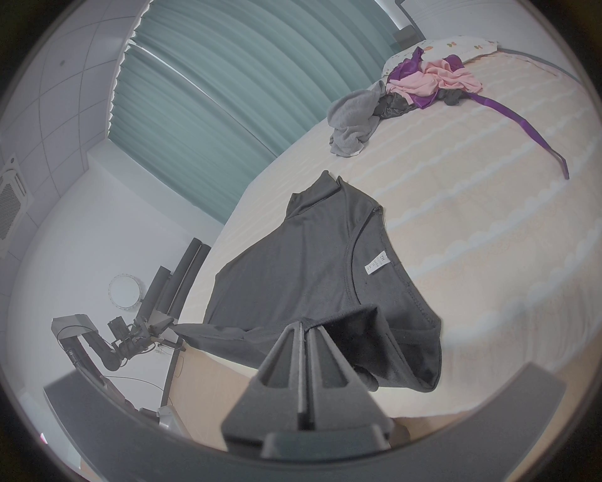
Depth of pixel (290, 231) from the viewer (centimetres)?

~37.8 cm

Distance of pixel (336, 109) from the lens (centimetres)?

~39.9 cm

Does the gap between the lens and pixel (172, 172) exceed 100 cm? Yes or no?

Yes

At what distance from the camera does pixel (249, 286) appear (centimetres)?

~37.9 cm

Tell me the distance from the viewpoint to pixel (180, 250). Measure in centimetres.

~209.9 cm

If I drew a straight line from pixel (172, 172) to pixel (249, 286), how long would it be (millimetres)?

~2584 mm

